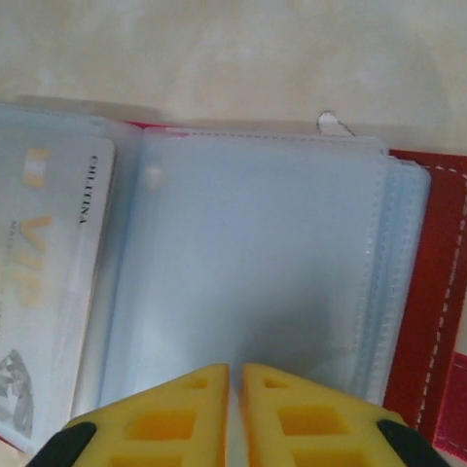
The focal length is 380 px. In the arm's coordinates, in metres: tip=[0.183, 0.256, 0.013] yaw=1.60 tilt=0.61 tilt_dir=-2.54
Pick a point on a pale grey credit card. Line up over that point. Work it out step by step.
Pale grey credit card: pixel (38, 187)
Where the gripper would land: (241, 382)
Offset right in the image ≈ -0.057 m
Offset up in the image ≈ 0.051 m
Image right, in the arm's axes = (cos(yaw), sin(yaw)) = (cos(1.60), sin(1.60)) = (-0.029, 1.000)
Image up, in the arm's axes = (-sin(yaw), cos(yaw)) = (-1.000, -0.029)
Move = offset right × image right + offset up × image up = -0.057 × (-0.029, 1.000) + 0.051 × (-1.000, -0.029) = (-0.049, -0.058) m
Target = tip + move = (0.183, 0.256) + (-0.049, -0.058) = (0.134, 0.198) m
Distance to move = √((-0.049)² + (-0.058)²) = 0.076 m
Lined up before the move (within 0.02 m)? 0.076 ≥ 0.02, so no
